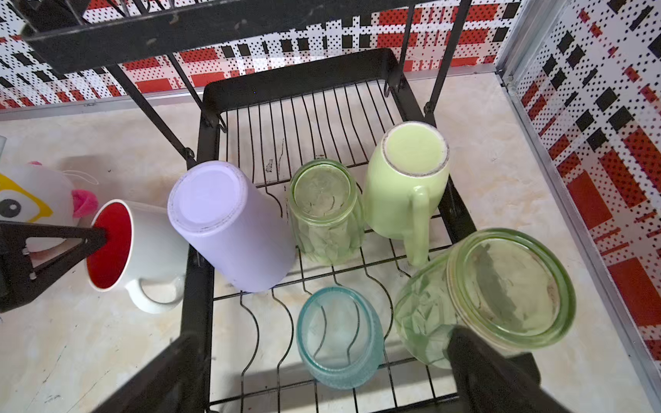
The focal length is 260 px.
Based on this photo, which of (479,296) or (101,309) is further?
(101,309)

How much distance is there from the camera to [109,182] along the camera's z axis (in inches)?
15.71

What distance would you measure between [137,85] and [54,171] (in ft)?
0.812

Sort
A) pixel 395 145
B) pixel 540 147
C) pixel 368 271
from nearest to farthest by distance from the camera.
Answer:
pixel 395 145
pixel 368 271
pixel 540 147

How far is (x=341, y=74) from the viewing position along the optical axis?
0.407 meters

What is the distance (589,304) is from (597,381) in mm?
69

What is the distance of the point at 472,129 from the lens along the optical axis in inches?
15.75

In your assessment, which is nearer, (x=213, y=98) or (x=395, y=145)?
(x=395, y=145)

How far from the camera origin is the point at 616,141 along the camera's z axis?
32.8cm

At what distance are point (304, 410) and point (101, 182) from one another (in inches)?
16.91

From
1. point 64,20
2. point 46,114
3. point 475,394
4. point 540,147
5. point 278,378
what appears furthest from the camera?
point 46,114

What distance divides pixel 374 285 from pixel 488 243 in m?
0.164

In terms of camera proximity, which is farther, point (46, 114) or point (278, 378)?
point (46, 114)

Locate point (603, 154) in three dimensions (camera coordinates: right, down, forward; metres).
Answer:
(0.352, -0.063, 0.344)

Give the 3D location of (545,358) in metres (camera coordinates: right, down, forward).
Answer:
(0.215, 0.142, 0.267)

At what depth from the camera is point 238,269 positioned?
23.2cm

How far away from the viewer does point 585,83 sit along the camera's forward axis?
363 millimetres

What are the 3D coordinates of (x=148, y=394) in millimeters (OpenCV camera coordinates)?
(-47, 45, 65)

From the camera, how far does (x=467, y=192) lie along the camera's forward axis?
1.159ft

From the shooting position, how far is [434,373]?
0.853ft

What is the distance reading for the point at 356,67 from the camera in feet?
1.325

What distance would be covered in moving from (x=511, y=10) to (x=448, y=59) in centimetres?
30.3

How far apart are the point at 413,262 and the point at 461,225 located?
0.067m
